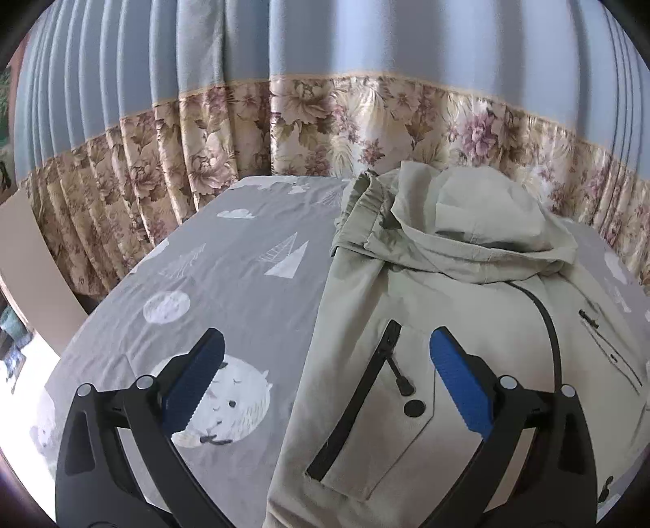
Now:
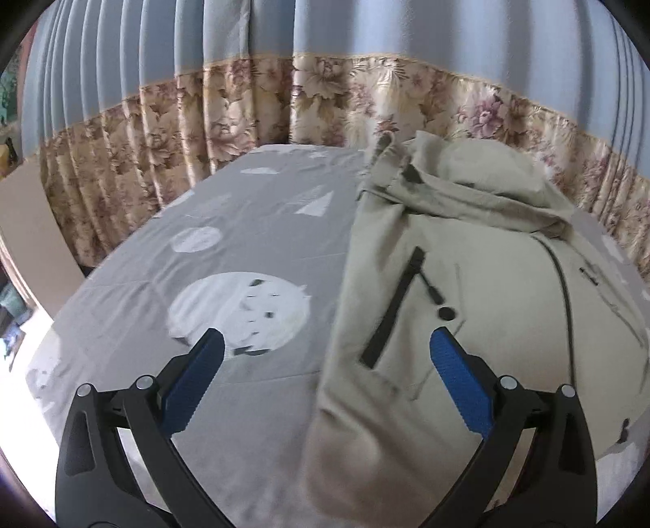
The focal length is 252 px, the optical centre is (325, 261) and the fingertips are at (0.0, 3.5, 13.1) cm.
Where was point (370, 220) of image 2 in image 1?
[340, 290]
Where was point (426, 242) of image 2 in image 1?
[403, 312]
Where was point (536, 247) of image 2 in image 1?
[530, 305]
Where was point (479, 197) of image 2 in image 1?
[469, 251]
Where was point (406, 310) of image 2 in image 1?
[369, 407]
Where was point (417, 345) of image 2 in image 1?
[376, 448]
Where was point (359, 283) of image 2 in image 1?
[318, 379]
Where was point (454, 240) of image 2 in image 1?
[437, 304]
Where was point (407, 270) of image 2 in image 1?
[375, 357]
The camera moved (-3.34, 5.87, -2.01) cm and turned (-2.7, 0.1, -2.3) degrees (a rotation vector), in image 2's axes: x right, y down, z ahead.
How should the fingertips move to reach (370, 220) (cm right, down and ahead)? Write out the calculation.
In image 1: (340, 290)
Lens distortion: small
Corrected for the turn = (340, 290) rotated by (2.7, -0.1, 2.3) degrees = (339, 279)
Shift in y = 279 − 220 = 59 px
Pixels from centre = 279 − 261 = 18 px
Depth = (focal length × move down − pixels from centre × move ahead) / shift = (252 × 5.87 − 18 × (-2.01)) / 59 = (1479.24 − (-36.18)) / 59 = 1515.42 / 59 = 25.7 cm
Right of the camera = (x − centre x) × depth / focal length = (370 − 325) × 25.7 / 252 = 4.6 cm
Down from the camera = (y − centre y) × depth / focal length = (220 − 261) × 25.7 / 252 = -4.2 cm
From the fingertips = (right, down, depth) − fingertips = (4.6, -4.2, 25.7) − (0.0, 3.5, 13.1) = (4.6, -7.7, 12.6) cm
Between the fingers? no
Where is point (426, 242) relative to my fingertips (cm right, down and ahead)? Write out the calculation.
In image 1: (403, 312)
Lens distortion: small
Corrected for the turn = (403, 312) rotated by (2.7, -0.1, 2.3) degrees = (400, 303)
Shift in y = 303 − 242 = 61 px
Pixels from centre = 303 − 261 = 42 px
Depth = (focal length × move down − pixels from centre × move ahead) / shift = (252 × 5.87 − 42 × (-2.01)) / 61 = (1479.24 − (-84.42)) / 61 = 1563.66 / 61 = 25.6 cm
Right of the camera ≈ 10.9 cm
Down from the camera ≈ -2.0 cm
From the fingertips = (right, down, depth) − fingertips = (10.9, -2.0, 25.6) − (0.0, 3.5, 13.1) = (10.9, -5.5, 12.5) cm
Between the fingers? no
